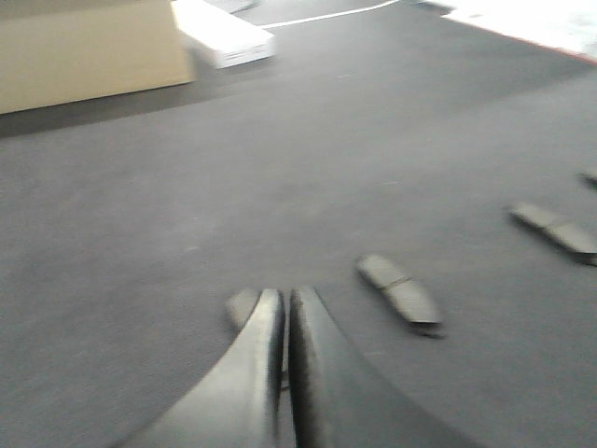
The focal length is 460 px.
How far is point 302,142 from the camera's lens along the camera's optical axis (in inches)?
28.89

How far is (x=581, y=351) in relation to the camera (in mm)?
391

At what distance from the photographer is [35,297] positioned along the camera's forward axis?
0.488m

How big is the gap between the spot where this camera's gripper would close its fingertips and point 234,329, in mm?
327

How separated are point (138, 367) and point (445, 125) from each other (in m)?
0.584

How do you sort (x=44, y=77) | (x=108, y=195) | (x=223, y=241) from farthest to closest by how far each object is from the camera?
(x=44, y=77) → (x=108, y=195) → (x=223, y=241)

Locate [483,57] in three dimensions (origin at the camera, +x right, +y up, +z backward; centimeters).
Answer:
(42.8, 31.8, -100.4)

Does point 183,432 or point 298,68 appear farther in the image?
point 298,68

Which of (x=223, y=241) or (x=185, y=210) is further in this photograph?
(x=185, y=210)

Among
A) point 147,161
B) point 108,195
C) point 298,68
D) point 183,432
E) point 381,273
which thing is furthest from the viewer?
point 298,68

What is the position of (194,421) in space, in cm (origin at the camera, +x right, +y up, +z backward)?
(-1.3, -3.0, -6.4)

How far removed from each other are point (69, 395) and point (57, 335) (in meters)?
0.074

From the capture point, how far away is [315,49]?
44.69 inches

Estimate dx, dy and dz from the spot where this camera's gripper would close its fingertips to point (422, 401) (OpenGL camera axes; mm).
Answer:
(106, -125, -243)

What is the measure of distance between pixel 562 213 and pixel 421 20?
35.62 inches

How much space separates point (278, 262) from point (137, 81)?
624 mm

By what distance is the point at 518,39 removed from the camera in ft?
3.567

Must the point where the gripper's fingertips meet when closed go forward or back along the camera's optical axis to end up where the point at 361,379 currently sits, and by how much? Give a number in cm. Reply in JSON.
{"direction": "back", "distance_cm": 4.3}

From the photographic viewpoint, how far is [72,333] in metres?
0.443

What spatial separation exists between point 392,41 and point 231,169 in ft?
2.226

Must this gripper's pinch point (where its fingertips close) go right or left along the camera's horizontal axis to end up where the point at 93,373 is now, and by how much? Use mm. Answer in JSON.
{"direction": "left", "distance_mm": 168}

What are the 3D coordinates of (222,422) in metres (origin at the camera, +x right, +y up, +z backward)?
(-0.009, -0.030, -0.064)

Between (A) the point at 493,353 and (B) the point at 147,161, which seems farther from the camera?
(B) the point at 147,161

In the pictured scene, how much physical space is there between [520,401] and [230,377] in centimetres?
36.1

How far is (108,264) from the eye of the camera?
1.712ft

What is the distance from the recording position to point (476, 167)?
63.8cm

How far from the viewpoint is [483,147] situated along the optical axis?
0.682 m
